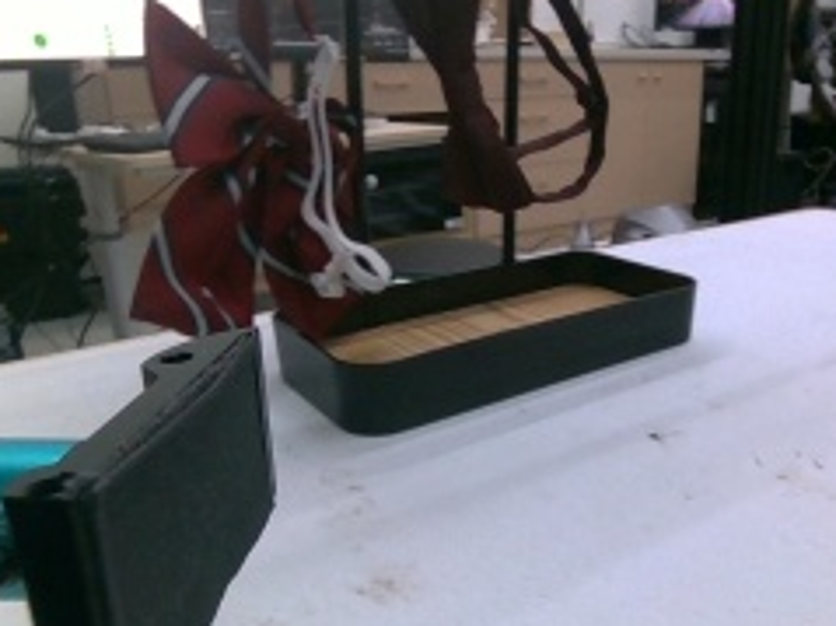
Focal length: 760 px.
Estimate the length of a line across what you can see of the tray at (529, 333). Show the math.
Real span ≈ 19.9 cm
Edge pixels: (292, 385), (695, 284)
Span in the image = √((695 - 292)² + (385 - 284)²) = 415 px
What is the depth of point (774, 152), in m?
1.535
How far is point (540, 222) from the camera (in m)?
3.217
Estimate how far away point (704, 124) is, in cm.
364.8
